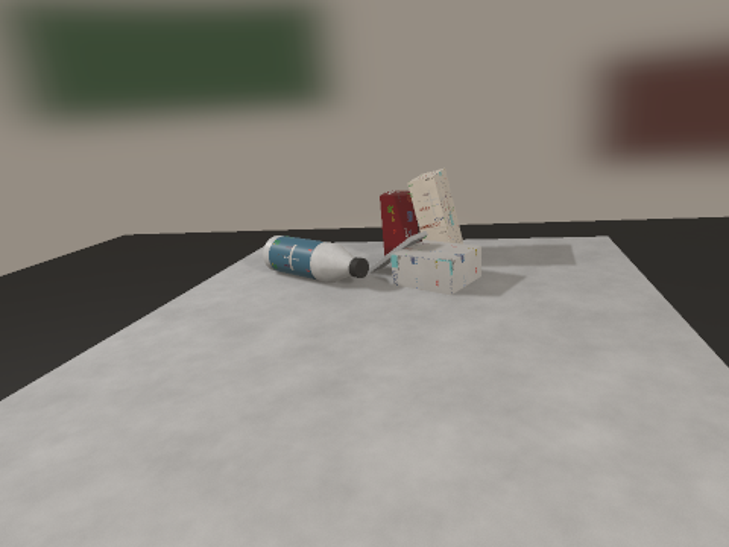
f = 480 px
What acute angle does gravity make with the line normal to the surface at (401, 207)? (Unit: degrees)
90 deg
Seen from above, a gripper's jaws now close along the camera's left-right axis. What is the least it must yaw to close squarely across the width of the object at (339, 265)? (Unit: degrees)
46 deg
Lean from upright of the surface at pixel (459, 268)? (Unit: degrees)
1 deg
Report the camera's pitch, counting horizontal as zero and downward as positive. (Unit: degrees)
17 deg
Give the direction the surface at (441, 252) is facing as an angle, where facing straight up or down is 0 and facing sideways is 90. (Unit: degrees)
1 deg
